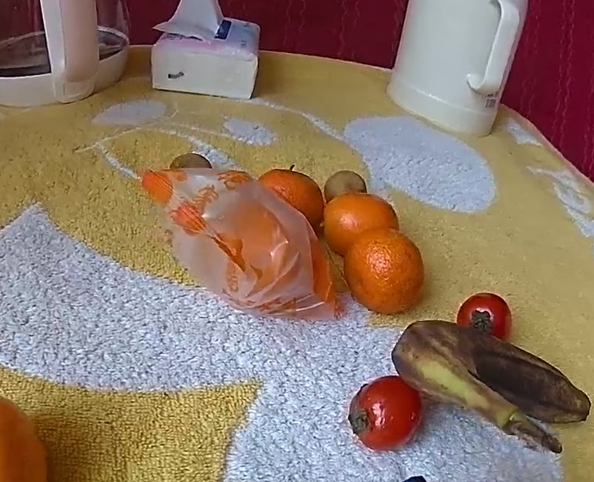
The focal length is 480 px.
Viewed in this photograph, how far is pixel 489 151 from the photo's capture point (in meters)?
0.441

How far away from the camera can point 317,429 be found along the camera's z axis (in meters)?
0.171

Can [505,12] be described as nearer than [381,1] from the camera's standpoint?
Yes

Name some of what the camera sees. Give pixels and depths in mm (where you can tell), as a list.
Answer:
- brown banana (487, 381)
- glass kettle (43, 32)
- cream thermos (460, 20): 419 mm
- tissue box (206, 56): 399 mm

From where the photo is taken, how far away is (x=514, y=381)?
0.598 ft

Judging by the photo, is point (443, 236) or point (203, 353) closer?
point (203, 353)

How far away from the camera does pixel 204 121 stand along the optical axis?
1.169 ft

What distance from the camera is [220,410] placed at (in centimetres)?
17.0

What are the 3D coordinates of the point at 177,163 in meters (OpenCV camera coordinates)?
(-0.066, -0.046, 0.270)

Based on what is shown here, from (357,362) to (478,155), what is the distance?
0.292 m

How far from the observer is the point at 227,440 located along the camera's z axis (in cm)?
16.0

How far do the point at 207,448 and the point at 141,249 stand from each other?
4.56 inches

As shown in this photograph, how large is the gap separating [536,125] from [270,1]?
591 millimetres

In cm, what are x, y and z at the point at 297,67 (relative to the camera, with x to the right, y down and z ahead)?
(0.7, -19.4, 51.7)

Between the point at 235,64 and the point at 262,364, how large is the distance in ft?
0.981

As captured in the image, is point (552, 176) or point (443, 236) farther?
point (552, 176)

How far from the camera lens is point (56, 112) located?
349mm

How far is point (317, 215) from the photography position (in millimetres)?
256
